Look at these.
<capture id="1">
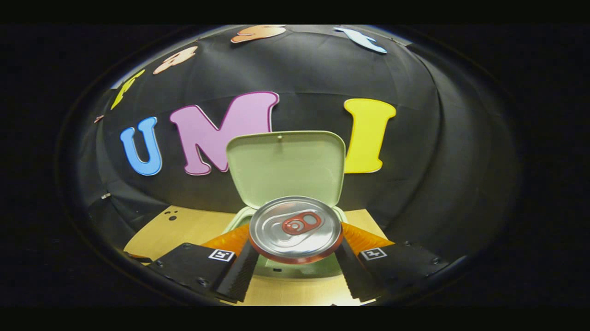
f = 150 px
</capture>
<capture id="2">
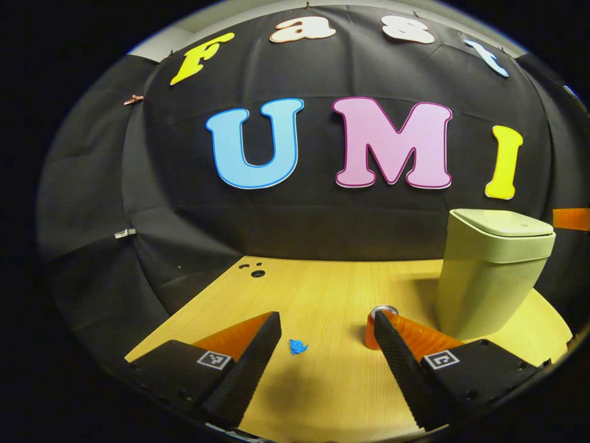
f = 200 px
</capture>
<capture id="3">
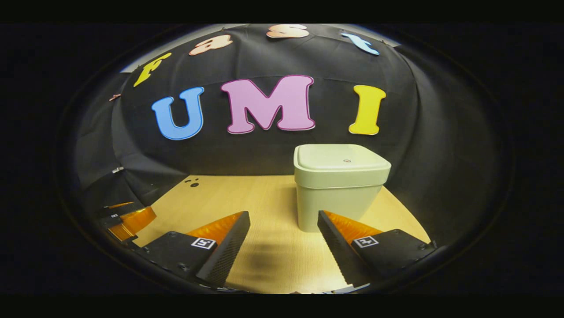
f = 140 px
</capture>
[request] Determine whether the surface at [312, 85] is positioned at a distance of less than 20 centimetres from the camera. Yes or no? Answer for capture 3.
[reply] No.
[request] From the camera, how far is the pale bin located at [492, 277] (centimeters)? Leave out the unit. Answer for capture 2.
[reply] 17.4
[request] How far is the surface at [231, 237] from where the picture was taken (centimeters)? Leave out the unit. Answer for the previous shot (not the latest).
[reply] 75.1
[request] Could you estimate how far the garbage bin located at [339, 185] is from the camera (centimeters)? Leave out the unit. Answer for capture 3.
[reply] 25.4
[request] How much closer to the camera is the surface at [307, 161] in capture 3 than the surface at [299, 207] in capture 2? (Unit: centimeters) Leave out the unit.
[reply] 34.7
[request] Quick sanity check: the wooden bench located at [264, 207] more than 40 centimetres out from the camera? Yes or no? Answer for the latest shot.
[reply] Yes.
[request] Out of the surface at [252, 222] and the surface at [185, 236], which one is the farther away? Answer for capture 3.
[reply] surface at [252, 222]
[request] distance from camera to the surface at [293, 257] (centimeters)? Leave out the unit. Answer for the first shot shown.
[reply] 8.0
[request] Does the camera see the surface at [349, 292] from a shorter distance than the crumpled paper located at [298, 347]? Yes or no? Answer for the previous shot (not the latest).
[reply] No.
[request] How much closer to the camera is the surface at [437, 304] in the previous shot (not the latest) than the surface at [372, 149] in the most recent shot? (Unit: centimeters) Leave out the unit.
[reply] 29.6
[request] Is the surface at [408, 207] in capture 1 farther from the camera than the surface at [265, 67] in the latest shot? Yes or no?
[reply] Yes.
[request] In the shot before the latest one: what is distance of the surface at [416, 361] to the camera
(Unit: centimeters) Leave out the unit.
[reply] 6.2
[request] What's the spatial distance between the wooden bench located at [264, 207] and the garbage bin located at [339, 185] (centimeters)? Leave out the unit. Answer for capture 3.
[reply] 37.7
